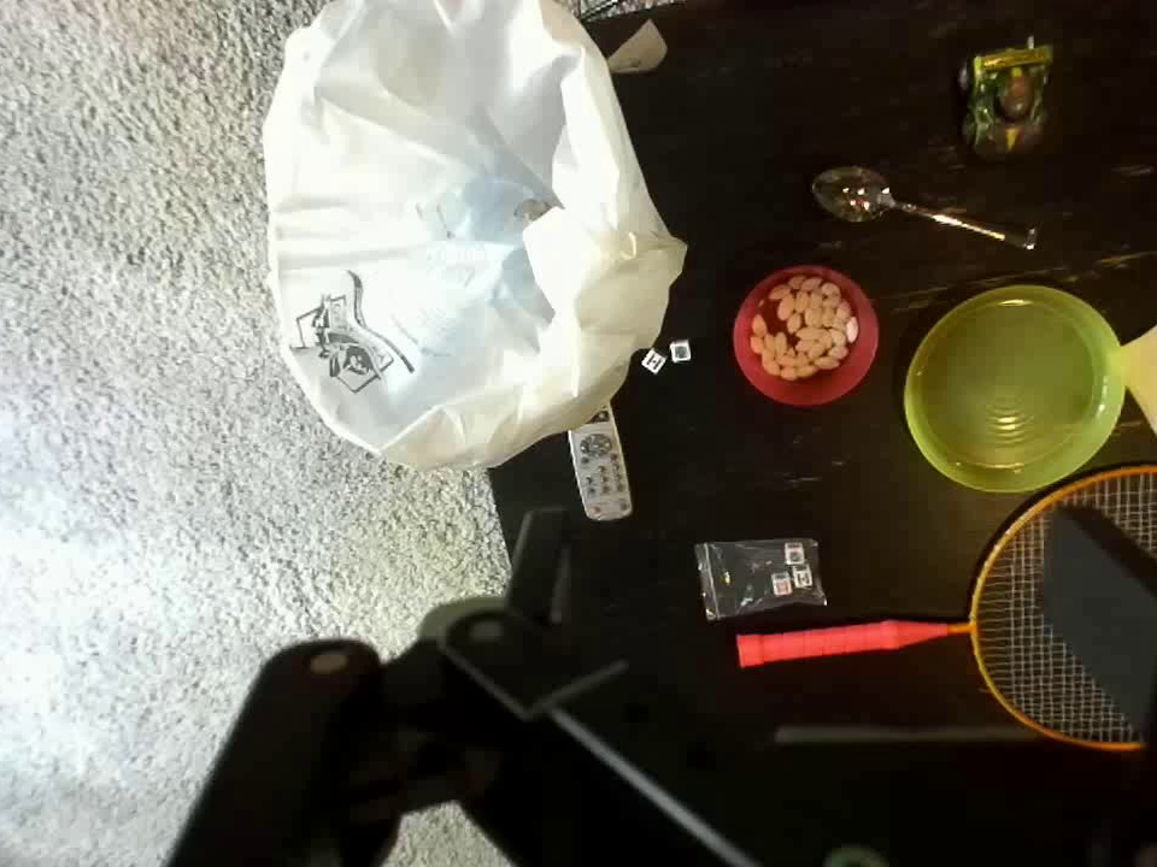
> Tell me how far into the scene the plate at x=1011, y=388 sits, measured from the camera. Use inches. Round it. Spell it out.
thirty-one inches
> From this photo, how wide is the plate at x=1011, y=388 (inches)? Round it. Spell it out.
seven inches
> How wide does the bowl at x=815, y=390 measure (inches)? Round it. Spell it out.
five inches
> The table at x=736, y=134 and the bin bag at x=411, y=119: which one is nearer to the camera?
the bin bag
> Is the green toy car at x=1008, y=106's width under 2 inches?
no
